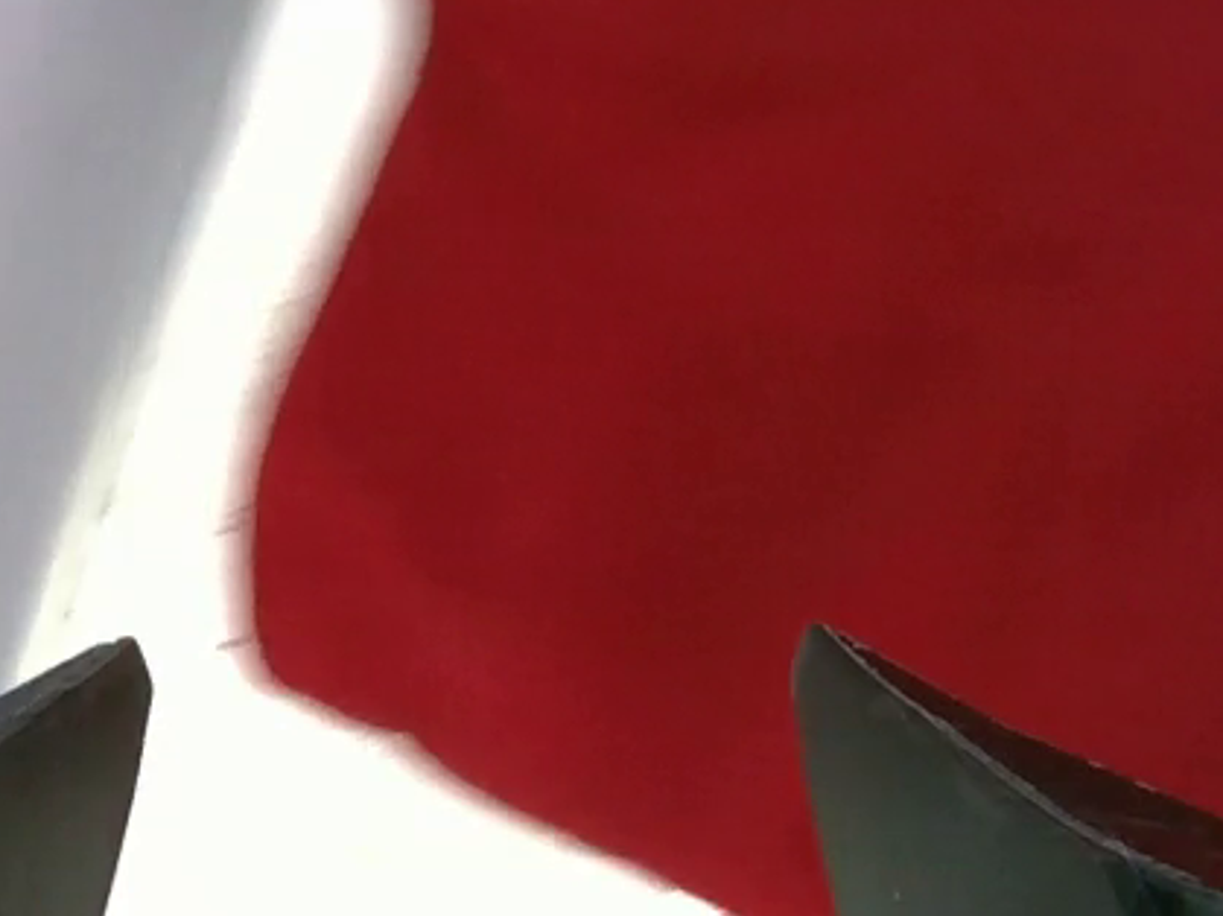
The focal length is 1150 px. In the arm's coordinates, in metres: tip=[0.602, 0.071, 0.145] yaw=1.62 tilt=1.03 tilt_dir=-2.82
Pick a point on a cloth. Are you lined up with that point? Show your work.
Cloth: at (874, 243)
Spot straight below the gripper: (667, 651)
Gap right in the image: about 0.045 m
Gap up in the image: about 0.078 m
Image right, in the arm's axes = (cos(yaw), sin(yaw)) = (cos(1.62), sin(1.62)) = (-0.049, 0.999)
Image up, in the arm's axes = (-sin(yaw), cos(yaw)) = (-0.999, -0.049)
Move = gap right * image right + gap up * image up = 0.045 * (-0.049, 0.999) + 0.078 * (-0.999, -0.049) = (-0.080, 0.041) m
Goal = tip + move = (0.602, 0.071) + (-0.080, 0.041) = (0.522, 0.112) m
Distance to move = sqrt((-0.080)^2 + 0.041^2) = 0.090 m
Lined up (within 0.02 m)? 0.090 >= 0.02, so no
